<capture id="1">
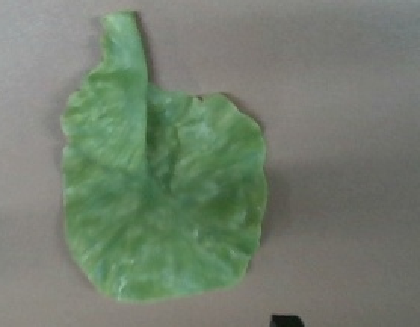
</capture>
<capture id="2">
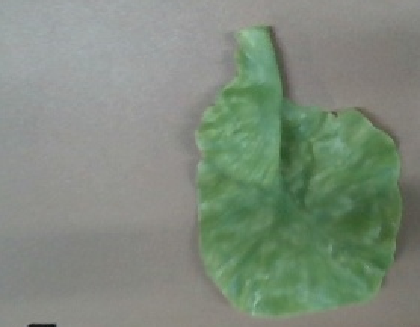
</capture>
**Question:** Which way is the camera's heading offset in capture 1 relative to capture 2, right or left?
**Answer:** right

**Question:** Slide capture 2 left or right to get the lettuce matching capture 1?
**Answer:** left

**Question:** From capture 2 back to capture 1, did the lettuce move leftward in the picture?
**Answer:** yes

